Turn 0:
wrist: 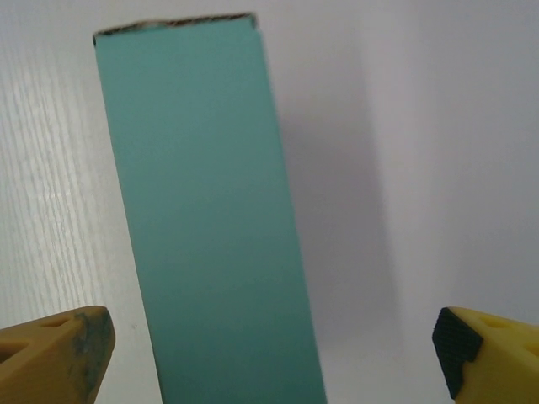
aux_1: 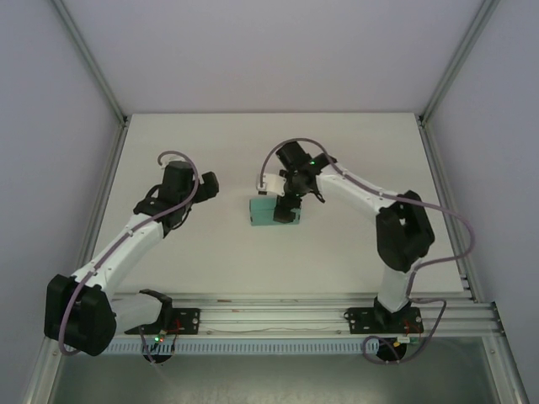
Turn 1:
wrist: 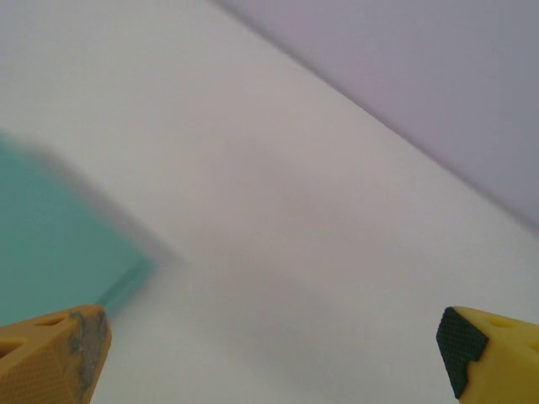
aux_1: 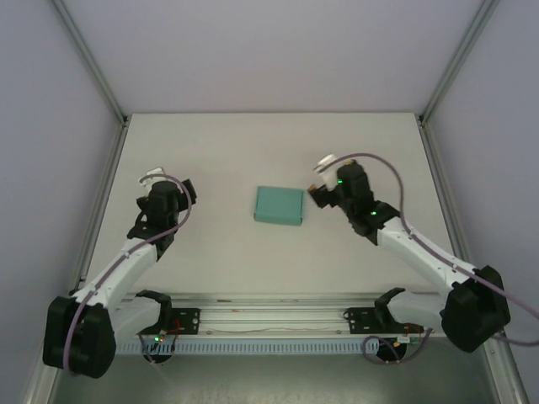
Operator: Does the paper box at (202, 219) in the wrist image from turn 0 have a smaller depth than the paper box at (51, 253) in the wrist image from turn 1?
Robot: yes
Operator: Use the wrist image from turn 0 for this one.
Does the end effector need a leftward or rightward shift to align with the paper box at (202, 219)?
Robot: left
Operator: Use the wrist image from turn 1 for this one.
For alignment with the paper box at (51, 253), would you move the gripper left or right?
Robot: left
